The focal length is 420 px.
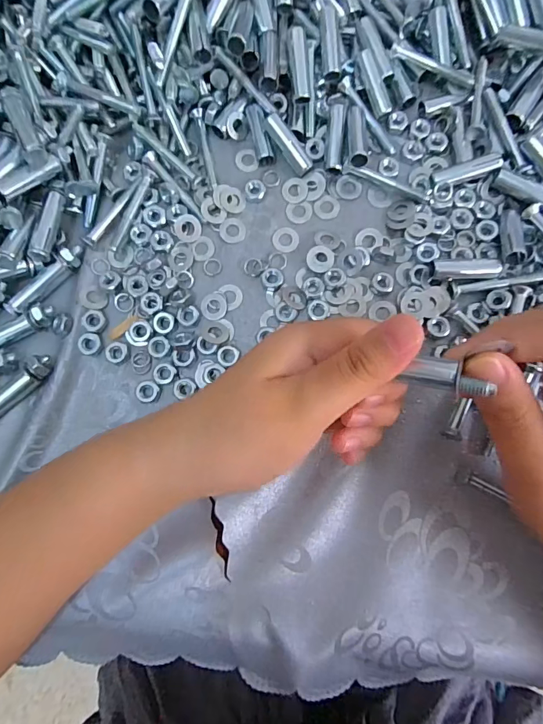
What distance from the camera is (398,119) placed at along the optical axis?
0.27 m

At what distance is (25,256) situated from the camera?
25.0 centimetres

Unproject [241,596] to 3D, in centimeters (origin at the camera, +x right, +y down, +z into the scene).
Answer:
(-1.7, 12.8, 23.2)

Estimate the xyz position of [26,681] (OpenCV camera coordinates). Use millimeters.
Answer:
(-530, 694, 922)

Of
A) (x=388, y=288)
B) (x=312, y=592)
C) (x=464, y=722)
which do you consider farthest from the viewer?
(x=464, y=722)

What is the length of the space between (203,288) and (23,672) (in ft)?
3.62

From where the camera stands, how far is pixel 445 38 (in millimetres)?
266

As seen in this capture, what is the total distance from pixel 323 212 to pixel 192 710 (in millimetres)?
399

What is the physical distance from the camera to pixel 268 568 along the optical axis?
234mm

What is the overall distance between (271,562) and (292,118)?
268mm

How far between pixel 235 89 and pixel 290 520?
26.3cm

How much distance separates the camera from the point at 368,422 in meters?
0.18

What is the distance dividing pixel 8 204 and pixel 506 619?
35.9 centimetres

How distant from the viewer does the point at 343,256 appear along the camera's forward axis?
0.26 meters

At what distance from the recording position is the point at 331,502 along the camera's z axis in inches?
9.42

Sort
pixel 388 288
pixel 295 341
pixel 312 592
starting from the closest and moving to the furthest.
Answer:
pixel 295 341
pixel 312 592
pixel 388 288

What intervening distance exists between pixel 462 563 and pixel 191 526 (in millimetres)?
151

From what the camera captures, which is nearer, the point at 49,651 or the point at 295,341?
the point at 295,341

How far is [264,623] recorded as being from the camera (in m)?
0.23

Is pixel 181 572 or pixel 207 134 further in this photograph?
pixel 207 134

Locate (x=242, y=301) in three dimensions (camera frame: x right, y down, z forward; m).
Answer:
(-0.018, -0.037, 0.261)

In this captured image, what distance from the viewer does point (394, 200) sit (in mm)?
269

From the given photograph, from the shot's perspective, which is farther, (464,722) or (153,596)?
(464,722)
